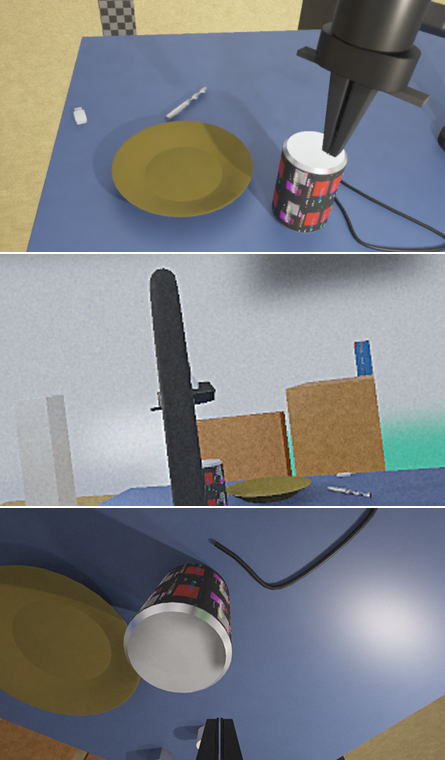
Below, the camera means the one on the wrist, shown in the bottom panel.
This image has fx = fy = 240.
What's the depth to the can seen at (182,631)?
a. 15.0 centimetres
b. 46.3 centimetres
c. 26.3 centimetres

a

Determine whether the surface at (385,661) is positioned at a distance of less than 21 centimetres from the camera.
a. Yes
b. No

b

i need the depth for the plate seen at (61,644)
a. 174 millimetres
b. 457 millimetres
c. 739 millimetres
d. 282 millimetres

d

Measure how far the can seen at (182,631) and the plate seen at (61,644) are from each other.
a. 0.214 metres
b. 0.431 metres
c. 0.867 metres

a

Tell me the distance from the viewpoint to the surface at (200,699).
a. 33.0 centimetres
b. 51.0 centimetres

a

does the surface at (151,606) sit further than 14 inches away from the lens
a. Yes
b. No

b

